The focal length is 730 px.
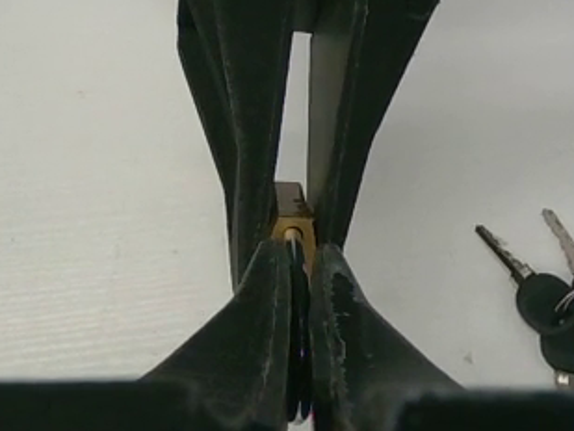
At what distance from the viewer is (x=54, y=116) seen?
366 millimetres

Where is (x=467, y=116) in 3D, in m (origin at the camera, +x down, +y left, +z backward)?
(-0.053, -0.095, -0.380)

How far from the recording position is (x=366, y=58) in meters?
0.157

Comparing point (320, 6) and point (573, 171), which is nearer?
point (320, 6)

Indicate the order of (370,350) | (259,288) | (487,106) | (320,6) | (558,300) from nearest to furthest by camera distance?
(370,350) → (259,288) → (320,6) → (558,300) → (487,106)

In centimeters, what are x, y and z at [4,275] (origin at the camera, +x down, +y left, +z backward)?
(2.7, 12.7, -33.3)

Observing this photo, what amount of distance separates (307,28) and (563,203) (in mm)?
216

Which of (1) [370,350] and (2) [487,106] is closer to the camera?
(1) [370,350]

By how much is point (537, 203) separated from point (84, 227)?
0.728 ft

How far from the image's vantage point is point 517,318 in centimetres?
33.9

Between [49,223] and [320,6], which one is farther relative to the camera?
[49,223]

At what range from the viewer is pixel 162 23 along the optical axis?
0.391m

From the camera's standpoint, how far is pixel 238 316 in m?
0.103

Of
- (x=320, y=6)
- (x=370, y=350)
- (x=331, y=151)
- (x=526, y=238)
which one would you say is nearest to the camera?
(x=370, y=350)

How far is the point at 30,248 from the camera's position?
0.339 meters

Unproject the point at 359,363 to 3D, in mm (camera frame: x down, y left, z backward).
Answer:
(17, -8, -86)

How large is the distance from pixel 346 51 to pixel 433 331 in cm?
20.4

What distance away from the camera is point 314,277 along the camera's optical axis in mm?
125

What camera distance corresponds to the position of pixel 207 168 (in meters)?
0.359

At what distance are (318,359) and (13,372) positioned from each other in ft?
0.860

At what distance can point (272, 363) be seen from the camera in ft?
0.284

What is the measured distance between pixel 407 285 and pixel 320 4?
182mm

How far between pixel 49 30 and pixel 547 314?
290 mm
